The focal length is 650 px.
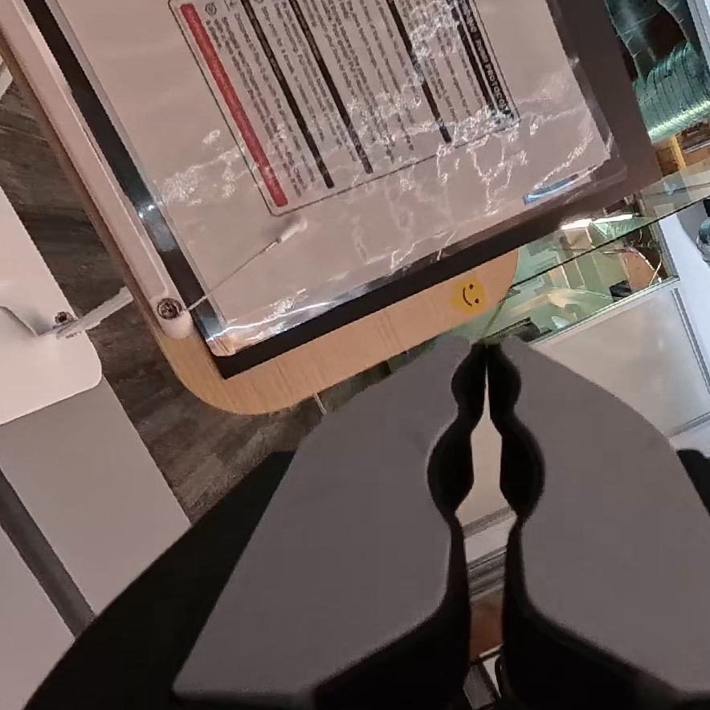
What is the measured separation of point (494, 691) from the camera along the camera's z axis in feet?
12.27

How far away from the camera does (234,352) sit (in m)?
0.40

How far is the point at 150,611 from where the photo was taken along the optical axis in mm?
78

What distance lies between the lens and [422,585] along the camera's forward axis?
74 mm

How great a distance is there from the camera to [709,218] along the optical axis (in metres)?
3.17

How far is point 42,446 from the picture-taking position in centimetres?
46.9

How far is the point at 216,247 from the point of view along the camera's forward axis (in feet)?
1.29

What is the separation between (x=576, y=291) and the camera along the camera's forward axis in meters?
4.24
